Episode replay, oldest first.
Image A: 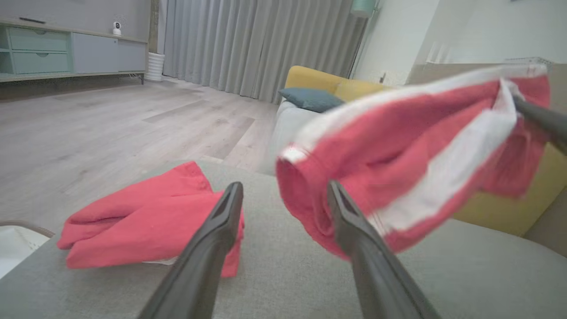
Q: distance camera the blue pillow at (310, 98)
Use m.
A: Approximately 1.73 meters
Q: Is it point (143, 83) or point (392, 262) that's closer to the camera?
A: Point (392, 262)
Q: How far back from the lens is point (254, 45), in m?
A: Approximately 3.42 meters
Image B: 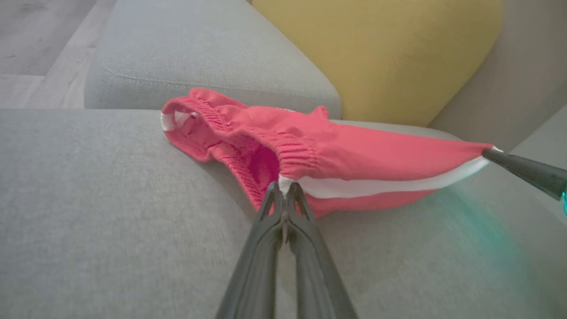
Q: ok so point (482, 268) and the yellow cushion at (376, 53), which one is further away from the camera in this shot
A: The yellow cushion at (376, 53)
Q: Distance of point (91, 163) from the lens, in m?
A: Approximately 0.17 meters
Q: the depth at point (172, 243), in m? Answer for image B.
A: Approximately 0.14 meters
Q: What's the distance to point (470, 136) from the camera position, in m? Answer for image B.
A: Approximately 0.63 meters
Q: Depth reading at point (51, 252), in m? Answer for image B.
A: Approximately 0.12 meters
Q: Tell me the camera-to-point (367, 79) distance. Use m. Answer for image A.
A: Approximately 2.65 meters
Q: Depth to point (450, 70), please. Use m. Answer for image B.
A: Approximately 0.53 meters
